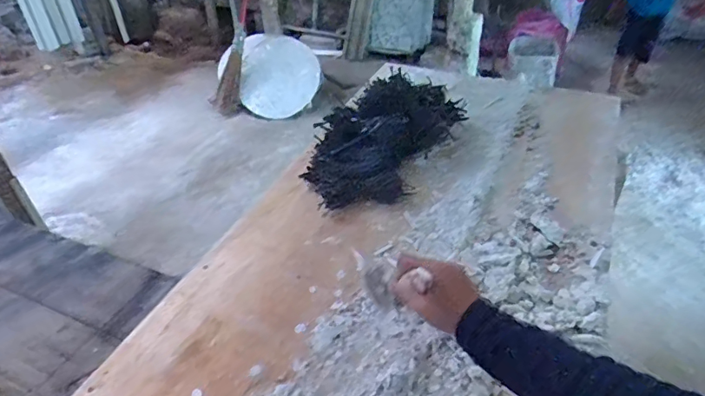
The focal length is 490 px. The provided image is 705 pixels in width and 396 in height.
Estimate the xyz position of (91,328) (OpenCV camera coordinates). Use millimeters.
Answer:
(-547, 274, 1034)

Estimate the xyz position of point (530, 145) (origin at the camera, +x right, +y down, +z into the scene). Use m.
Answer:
(0.368, -0.108, 1.018)

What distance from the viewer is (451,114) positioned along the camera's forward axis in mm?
1040

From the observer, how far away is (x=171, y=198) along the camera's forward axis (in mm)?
2259

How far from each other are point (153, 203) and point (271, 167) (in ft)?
1.853

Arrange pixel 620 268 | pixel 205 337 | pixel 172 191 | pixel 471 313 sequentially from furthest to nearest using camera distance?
pixel 172 191 → pixel 620 268 → pixel 205 337 → pixel 471 313

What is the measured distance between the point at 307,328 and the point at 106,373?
0.271 meters

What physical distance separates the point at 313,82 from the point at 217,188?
0.801 meters

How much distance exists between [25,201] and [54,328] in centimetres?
94.7

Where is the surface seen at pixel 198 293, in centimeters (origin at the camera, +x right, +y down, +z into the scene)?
(-23.2, 14.3, 74.1)

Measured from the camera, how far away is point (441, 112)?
1.018 m

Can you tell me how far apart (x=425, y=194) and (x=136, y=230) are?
1.588 meters

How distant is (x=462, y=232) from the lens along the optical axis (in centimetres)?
83.1

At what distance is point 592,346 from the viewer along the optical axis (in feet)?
2.121

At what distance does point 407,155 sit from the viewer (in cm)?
102.4

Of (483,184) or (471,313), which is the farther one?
(483,184)

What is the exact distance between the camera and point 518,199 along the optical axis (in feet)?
2.880

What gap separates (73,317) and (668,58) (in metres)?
2.715

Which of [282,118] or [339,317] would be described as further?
[282,118]

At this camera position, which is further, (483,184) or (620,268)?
(620,268)

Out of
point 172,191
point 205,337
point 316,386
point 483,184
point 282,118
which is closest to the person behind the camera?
point 316,386

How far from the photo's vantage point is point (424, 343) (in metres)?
0.650

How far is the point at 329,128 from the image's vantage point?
3.282ft
